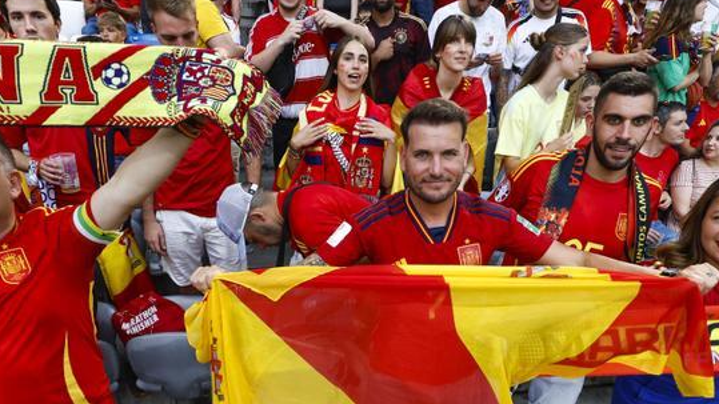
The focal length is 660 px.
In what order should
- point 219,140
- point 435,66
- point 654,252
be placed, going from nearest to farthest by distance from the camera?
point 654,252
point 219,140
point 435,66

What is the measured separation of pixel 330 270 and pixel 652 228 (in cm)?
308

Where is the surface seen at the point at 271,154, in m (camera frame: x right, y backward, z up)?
(-0.89, -6.80, 0.44)

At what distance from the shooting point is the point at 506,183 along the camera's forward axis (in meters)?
4.47

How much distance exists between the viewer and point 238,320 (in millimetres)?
2697

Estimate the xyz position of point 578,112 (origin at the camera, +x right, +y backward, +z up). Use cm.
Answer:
(162, -512, 63)

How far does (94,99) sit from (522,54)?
228 inches

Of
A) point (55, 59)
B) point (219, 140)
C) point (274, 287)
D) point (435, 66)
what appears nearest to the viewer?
point (55, 59)

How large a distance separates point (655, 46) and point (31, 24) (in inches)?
207

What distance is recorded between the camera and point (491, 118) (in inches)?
347

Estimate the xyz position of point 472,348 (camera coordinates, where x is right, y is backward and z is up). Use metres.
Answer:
(0.46, -2.63, -0.60)

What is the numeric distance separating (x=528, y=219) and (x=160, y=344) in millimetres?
2178

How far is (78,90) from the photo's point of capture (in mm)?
1918

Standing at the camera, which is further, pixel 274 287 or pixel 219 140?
pixel 219 140

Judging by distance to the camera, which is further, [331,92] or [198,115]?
[331,92]

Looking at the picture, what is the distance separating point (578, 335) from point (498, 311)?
0.38 m

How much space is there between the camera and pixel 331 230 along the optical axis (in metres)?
3.47

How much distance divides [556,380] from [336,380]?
125 cm

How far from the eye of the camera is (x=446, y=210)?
3.10 metres

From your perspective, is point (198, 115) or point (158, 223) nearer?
point (198, 115)

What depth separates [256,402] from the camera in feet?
8.91

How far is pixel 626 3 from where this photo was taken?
726 cm

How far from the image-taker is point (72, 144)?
4.09 metres
